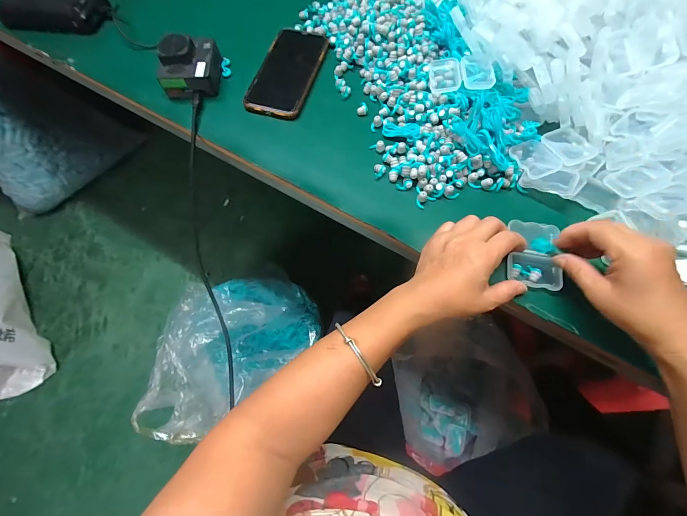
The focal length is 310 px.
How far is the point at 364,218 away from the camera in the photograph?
36.9cm

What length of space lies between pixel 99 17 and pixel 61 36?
0.203 ft

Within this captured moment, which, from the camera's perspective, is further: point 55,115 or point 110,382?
point 55,115

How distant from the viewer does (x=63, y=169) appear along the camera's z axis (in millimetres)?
1082

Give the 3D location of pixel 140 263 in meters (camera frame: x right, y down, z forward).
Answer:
(-0.711, 0.019, 1.103)

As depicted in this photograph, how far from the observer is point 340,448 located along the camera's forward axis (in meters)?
0.402

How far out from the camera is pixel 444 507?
1.079ft

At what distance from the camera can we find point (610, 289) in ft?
0.865

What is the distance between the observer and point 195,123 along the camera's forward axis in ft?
1.389

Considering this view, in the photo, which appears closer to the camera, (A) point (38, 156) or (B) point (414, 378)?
(B) point (414, 378)

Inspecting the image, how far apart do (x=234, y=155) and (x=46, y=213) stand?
3.855 ft

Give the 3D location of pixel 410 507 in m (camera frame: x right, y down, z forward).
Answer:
(0.065, 0.243, 0.306)

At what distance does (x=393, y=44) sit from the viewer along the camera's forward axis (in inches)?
16.84

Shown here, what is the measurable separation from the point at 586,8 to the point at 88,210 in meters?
1.469

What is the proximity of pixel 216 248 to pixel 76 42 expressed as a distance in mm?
727

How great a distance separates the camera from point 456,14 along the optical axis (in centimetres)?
40.6

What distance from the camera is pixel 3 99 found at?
91.7cm

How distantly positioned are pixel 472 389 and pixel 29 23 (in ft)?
3.358

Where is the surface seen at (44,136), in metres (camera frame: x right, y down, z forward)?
(-0.964, -0.392, 1.015)

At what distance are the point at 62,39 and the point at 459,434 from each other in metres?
1.025

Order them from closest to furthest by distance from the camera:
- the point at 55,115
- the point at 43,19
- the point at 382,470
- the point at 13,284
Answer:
1. the point at 382,470
2. the point at 43,19
3. the point at 13,284
4. the point at 55,115

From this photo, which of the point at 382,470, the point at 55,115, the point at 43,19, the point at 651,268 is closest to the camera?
the point at 651,268

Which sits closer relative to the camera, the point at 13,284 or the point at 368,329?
the point at 368,329
